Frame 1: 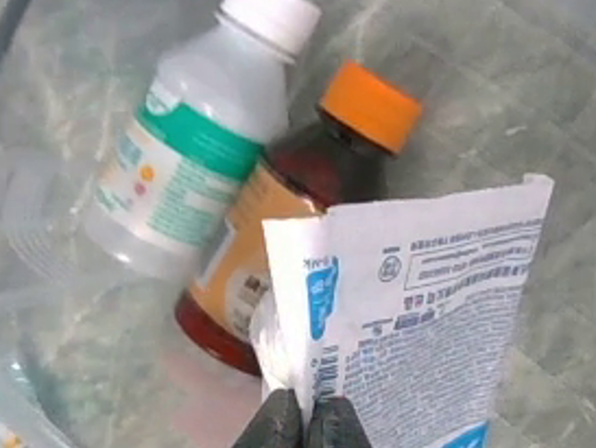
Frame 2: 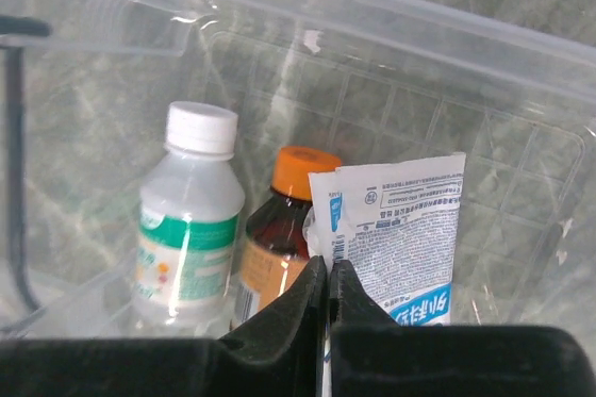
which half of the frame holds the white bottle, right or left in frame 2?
Left
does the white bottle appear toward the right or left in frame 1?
Left
